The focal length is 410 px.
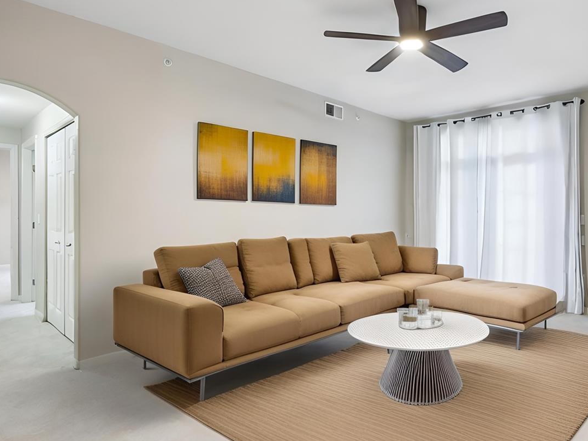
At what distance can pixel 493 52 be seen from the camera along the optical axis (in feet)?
11.9

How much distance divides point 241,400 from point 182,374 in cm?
41

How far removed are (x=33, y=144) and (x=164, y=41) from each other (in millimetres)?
2898

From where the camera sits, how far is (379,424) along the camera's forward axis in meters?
2.27

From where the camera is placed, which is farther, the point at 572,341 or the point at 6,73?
the point at 572,341

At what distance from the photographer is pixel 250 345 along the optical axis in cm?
277

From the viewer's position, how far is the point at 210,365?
2.58 metres

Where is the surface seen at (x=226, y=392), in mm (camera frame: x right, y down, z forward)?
(-431, 1131, 2765)

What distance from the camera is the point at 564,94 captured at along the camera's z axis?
16.0ft

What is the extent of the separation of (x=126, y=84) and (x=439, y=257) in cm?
473

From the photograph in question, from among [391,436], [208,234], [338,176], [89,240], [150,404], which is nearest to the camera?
[391,436]

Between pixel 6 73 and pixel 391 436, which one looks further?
pixel 6 73

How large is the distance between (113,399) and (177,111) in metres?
2.42

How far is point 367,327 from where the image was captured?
2.87 m

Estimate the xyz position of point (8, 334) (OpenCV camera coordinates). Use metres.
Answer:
(-2.79, 1.12, 4.34)

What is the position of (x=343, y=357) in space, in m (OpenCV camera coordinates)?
(0.41, 1.13, 3.39)

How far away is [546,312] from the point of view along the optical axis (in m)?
3.68

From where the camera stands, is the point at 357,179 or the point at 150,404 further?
the point at 357,179

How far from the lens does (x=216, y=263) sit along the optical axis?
3457 mm

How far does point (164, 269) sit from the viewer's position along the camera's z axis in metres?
3.26

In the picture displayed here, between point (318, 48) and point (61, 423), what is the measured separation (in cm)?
334

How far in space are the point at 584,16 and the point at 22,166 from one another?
6.64 meters

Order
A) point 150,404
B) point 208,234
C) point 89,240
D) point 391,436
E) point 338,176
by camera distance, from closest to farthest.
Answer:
point 391,436 → point 150,404 → point 89,240 → point 208,234 → point 338,176
